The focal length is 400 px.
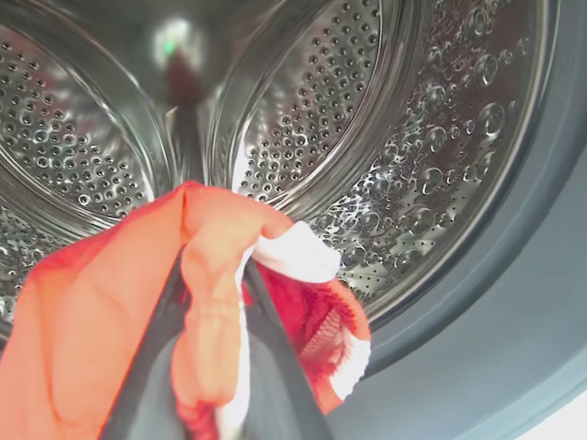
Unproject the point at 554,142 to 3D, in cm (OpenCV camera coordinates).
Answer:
(9.3, -2.8, 16.1)

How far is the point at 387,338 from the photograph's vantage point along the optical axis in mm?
214

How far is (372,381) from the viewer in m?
0.205

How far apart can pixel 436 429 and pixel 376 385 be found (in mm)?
29

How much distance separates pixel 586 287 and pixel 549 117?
2.39 inches

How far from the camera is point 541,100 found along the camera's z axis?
0.530 ft

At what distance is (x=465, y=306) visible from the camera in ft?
0.640

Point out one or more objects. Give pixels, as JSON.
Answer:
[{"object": "red garment", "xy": [94, 337]}, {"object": "steel drum", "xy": [38, 102]}]

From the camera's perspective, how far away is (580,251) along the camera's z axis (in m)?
0.159

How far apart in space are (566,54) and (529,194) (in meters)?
0.053

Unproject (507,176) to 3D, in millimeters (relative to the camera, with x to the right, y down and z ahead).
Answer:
(87, -19, 182)

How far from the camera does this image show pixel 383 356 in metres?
0.211

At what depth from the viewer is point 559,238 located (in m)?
0.163

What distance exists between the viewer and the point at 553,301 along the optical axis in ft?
0.546
